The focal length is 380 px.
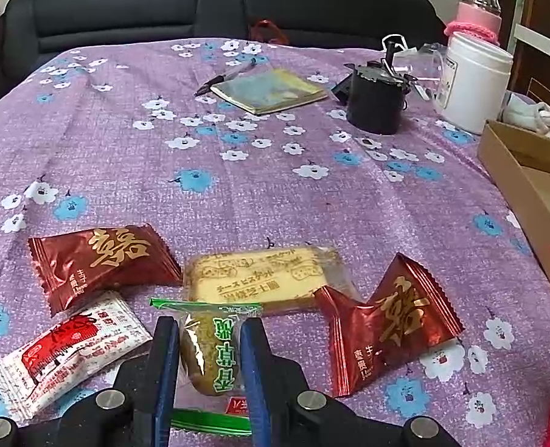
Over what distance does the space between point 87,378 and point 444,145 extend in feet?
1.187

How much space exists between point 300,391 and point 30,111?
0.386 metres

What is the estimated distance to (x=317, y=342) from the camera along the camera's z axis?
0.172 meters

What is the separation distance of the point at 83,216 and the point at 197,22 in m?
1.220

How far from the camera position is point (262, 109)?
35.7cm

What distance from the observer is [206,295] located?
0.174m

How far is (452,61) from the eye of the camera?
37.7 centimetres

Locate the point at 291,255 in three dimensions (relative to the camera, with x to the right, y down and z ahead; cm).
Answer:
(0.9, 1.7, 20.1)

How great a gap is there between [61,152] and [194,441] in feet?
0.811

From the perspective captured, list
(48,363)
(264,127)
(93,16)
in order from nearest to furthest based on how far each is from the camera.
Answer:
1. (48,363)
2. (264,127)
3. (93,16)

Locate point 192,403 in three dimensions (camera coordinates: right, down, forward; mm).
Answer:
(-26, 62, 116)

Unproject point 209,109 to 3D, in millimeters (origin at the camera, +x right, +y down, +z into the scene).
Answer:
(-63, -114, 356)

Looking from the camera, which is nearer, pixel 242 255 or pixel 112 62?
pixel 242 255

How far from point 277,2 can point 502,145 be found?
1.206m

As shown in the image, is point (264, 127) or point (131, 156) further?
point (264, 127)

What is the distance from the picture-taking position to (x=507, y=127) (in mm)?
314

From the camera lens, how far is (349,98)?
1.191 feet

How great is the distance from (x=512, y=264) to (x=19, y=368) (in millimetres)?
302

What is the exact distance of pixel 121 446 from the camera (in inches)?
2.48

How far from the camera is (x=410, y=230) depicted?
0.766 ft

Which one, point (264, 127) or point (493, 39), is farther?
point (493, 39)

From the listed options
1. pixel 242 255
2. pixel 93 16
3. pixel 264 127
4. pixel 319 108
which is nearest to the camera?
pixel 242 255

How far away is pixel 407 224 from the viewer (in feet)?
0.780
